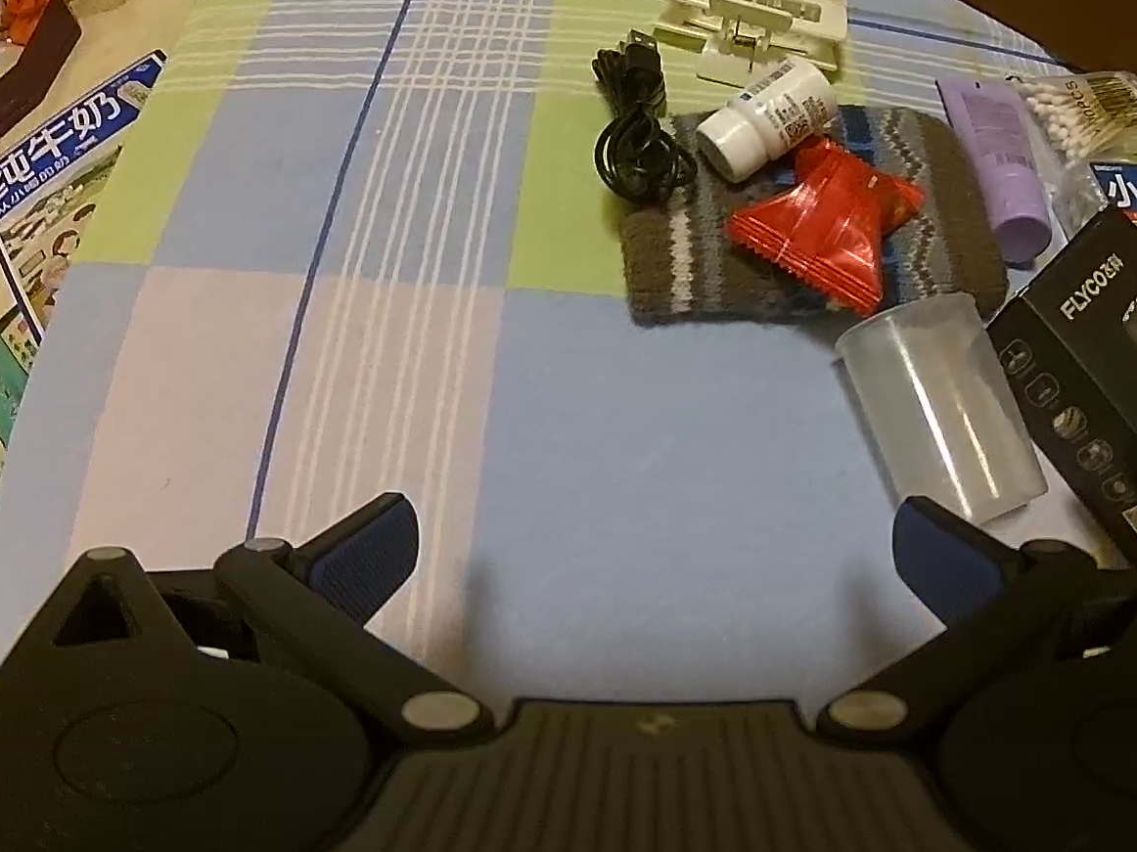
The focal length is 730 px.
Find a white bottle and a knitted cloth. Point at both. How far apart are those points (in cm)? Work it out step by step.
White bottle: pixel (792, 103), depth ~ 23.9 cm
Knitted cloth: pixel (688, 271), depth ~ 23.4 cm
Gap in the image plane ~ 6.9 cm
Depth gap = 23.9 - 23.4 = 0.5 cm
Straight-line distance = sqrt(gap in the image plane**2 + depth gap**2) = sqrt(6.9**2 + 0.5**2) = 6.9 cm
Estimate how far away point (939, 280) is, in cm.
24.3
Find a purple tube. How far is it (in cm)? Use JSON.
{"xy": [987, 116], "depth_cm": 29.2}
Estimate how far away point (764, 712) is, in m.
0.061
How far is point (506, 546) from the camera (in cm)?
20.8
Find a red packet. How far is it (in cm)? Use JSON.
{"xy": [824, 231], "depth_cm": 21.8}
